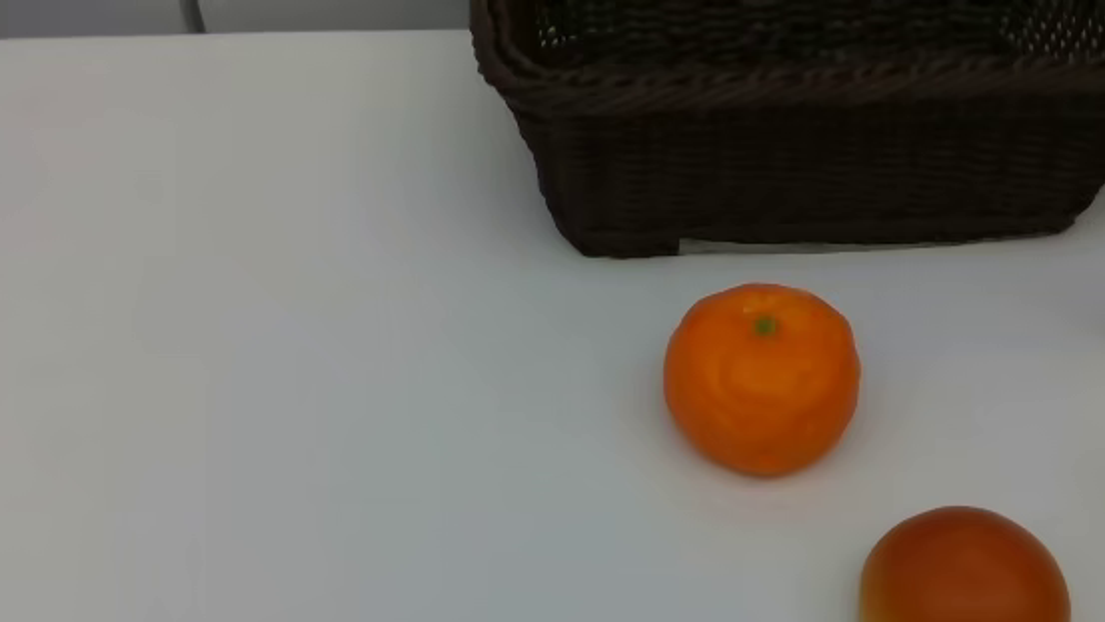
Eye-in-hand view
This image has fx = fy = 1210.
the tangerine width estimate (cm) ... 6.8
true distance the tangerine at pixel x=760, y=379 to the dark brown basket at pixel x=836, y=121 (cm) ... 10.6
